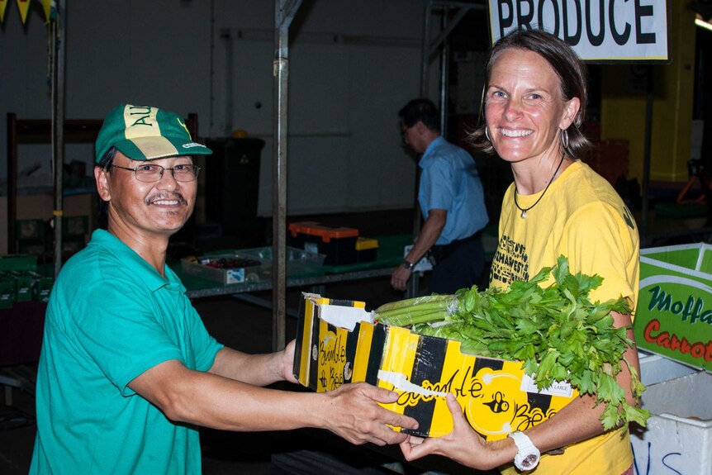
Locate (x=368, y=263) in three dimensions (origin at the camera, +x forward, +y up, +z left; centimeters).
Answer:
(635, -22, -11)

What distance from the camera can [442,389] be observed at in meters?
1.92

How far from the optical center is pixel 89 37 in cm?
1194

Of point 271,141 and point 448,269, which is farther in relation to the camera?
point 271,141

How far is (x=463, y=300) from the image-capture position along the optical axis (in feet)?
6.98

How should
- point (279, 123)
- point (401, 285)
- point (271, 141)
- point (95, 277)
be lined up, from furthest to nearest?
point (271, 141) > point (401, 285) > point (279, 123) > point (95, 277)

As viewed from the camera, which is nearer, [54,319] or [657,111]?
[54,319]

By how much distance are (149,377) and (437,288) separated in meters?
4.24

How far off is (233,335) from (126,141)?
583cm

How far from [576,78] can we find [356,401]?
1.12m

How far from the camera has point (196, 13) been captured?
12930 mm

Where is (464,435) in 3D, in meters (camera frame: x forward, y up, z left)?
(1.92, -0.50, -0.27)

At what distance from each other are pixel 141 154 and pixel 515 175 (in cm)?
110

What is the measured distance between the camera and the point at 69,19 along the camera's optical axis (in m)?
11.7

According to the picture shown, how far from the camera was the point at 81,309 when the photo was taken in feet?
6.38

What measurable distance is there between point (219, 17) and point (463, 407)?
12.2 m

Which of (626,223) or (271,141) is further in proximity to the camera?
(271,141)

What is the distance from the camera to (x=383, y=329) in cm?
191

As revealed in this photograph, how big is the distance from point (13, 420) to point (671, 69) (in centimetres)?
1238

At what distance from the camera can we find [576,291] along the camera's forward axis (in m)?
1.86

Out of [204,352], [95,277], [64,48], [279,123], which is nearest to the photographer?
[95,277]

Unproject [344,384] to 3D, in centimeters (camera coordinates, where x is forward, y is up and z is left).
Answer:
(202, -39, 3)

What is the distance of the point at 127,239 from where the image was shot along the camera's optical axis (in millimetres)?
2217
